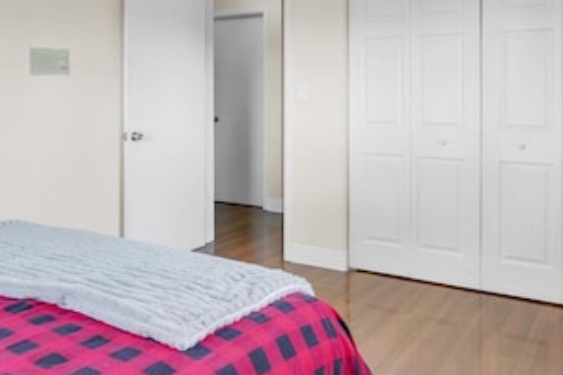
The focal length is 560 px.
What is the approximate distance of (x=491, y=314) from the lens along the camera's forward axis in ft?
10.5

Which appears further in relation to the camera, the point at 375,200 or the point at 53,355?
the point at 375,200

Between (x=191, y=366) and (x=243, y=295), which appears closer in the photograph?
(x=191, y=366)

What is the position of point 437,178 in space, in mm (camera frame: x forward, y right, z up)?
(3581, 1006, 74)

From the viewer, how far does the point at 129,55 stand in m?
3.76

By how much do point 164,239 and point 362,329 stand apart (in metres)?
1.72

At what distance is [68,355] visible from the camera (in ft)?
4.16

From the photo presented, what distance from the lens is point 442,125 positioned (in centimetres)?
350

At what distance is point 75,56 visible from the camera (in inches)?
138

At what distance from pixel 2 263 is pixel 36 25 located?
1.97 m

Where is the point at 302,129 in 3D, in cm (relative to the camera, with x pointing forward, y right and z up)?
(406, 16, 44)

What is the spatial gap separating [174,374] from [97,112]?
2829mm

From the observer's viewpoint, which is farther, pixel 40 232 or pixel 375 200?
pixel 375 200

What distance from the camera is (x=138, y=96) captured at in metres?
3.86

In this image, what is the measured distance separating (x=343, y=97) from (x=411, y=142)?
571 millimetres

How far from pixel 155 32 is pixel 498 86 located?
2.36m

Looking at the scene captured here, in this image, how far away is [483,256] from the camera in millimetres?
3493

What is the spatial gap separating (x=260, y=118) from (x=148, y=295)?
4.66 m

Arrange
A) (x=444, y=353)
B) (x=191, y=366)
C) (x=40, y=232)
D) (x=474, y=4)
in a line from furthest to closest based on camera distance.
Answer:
(x=474, y=4)
(x=444, y=353)
(x=40, y=232)
(x=191, y=366)

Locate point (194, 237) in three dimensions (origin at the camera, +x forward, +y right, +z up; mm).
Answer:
(4420, -656, -358)

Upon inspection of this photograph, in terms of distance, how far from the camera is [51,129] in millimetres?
3423

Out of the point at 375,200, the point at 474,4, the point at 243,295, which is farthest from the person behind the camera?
the point at 375,200

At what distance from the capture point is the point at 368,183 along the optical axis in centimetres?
386
